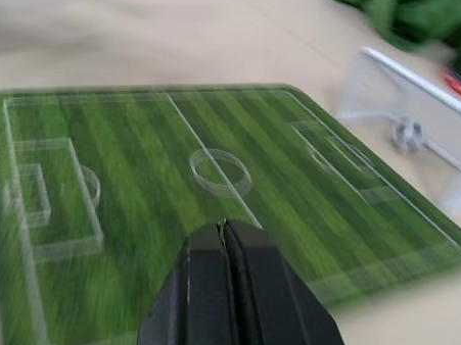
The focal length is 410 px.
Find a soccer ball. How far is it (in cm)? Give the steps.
Location: (408, 136)
Opposite edges: (392, 140), (422, 130)
Size in the image = sqrt((422 - 392)**2 + (140 - 130)**2) = 32 px
Actual size ~ 2.3 cm
Distance from the camera = focal length * actual size / size in the image = 410 * 2.3 / 32 = 29.5 cm
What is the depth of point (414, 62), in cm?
45.8
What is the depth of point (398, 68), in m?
0.276
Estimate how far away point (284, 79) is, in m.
0.349
